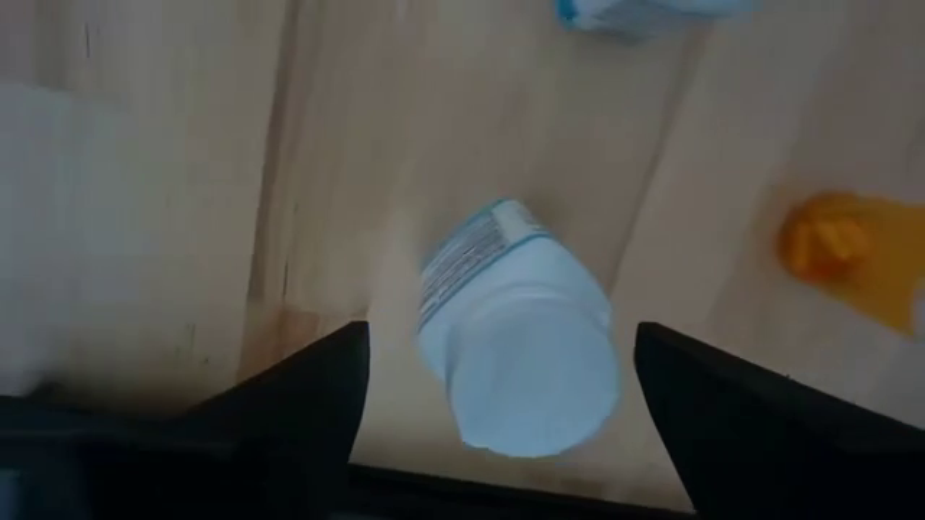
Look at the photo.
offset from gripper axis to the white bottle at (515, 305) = Right 0 centimeters, up 1 centimeter.
